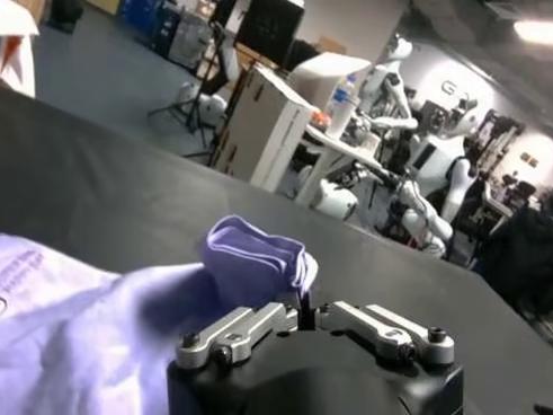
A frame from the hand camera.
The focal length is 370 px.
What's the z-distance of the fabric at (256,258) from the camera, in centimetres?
26.2cm from the camera.

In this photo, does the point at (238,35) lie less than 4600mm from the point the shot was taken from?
yep

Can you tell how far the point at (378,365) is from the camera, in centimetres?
15.3cm from the camera.

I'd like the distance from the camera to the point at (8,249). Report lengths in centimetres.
26.7cm, roughly.

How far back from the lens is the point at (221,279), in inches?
Depth: 10.9in.

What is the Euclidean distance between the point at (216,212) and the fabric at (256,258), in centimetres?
Roughly 24.7cm.

